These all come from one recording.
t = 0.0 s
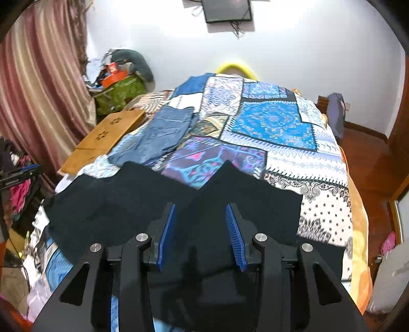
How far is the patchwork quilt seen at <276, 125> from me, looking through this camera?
42.8 cm.

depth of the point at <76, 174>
55.6 cm.

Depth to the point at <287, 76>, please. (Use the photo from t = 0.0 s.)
111.5 cm.

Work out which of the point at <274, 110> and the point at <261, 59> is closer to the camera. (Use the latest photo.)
The point at <274, 110>.

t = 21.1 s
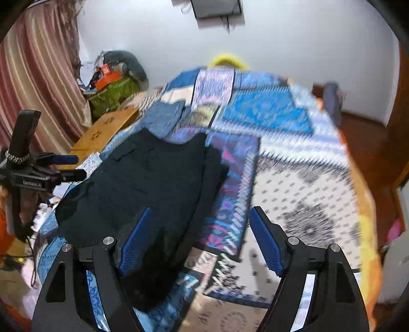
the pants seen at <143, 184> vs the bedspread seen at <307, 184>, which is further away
The bedspread.

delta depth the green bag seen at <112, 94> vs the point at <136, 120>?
41.8 cm.

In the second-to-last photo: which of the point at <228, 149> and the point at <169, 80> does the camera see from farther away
The point at <169, 80>.

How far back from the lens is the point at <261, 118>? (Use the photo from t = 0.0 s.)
47.3 cm.

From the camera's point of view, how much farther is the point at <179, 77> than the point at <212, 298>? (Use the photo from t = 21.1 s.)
59.2 cm.

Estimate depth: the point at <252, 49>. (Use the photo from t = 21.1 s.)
104.1 cm.

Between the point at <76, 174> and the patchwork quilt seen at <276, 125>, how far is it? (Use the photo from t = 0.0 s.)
82.1 cm.

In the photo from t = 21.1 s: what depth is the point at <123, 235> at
7.5 cm.

